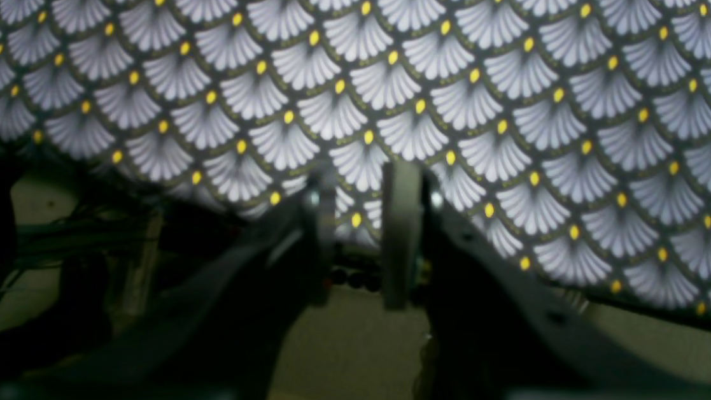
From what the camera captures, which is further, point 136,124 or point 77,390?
point 136,124

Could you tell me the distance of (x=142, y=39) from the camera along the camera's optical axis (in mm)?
170

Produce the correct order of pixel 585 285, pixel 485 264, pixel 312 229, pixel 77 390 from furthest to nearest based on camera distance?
pixel 585 285 → pixel 312 229 → pixel 485 264 → pixel 77 390

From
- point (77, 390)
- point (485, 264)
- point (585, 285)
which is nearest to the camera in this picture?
point (77, 390)

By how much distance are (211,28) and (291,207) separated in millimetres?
122

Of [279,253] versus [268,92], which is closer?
[279,253]

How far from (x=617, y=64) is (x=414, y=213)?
0.444ft

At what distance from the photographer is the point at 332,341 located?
0.910 m

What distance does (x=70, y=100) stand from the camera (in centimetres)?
16.9

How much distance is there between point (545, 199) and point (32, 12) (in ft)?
0.870

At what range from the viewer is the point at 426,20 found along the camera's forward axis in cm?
16.3

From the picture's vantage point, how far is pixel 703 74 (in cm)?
15.3

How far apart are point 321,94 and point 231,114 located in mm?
44

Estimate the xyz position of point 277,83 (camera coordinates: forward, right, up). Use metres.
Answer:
(0.165, -0.037, 0.055)

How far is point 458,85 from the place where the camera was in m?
0.160

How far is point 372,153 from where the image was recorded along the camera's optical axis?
0.161 metres

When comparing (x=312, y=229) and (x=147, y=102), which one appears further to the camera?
(x=147, y=102)

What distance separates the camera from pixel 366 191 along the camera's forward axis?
15.9 centimetres

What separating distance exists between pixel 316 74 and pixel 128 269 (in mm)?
945

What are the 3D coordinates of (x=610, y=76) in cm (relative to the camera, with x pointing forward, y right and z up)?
(15.5, 11.7, 5.7)

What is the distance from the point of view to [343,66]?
16.4 cm

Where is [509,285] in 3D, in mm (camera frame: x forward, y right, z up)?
(69, 31, -17)

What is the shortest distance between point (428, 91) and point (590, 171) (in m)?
0.082
